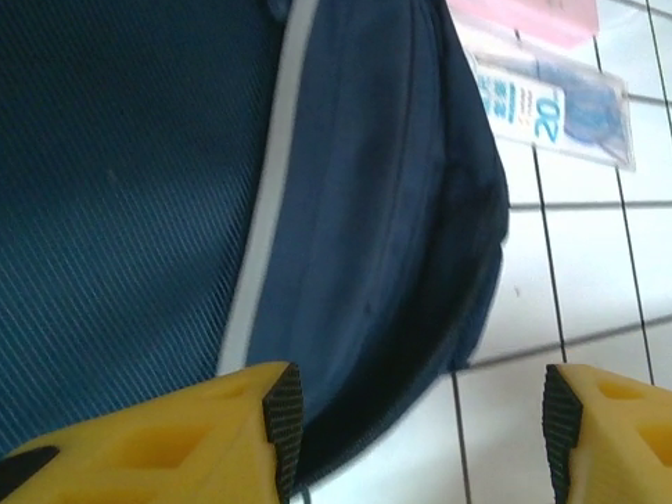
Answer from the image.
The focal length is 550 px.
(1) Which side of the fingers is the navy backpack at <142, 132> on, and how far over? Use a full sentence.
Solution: Relative to the jaws, the side-to-side position of the navy backpack at <142, 132> is 9.3 cm to the left.
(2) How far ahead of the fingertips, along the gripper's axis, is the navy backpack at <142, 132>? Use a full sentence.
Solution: In the pointing direction, the distance still to close between the jaws and the navy backpack at <142, 132> is 10.3 cm.
